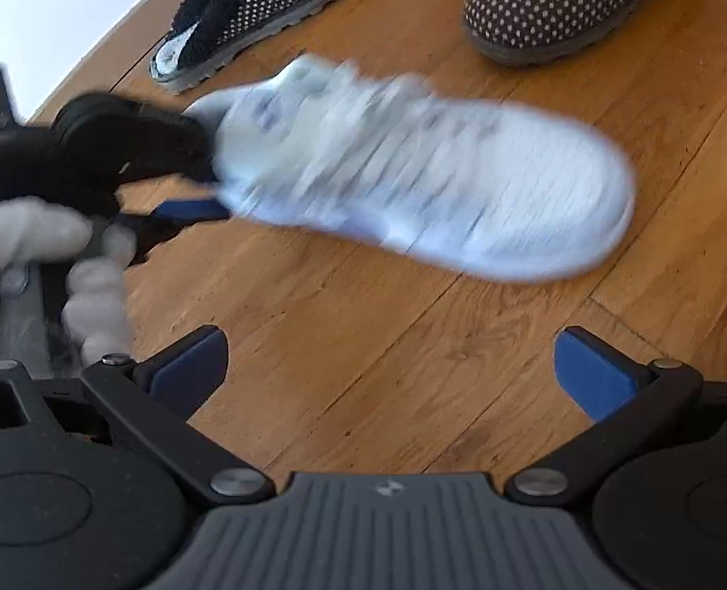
Q: The point at 649,233 or the point at 57,36: which one is farther away from the camera?
A: The point at 57,36.
Q: The point at 229,477 or the point at 524,73: which one is farther away from the camera?
A: The point at 524,73.
Q: The point at 676,398 or the point at 89,27: which one is farther away from the camera?
A: The point at 89,27.
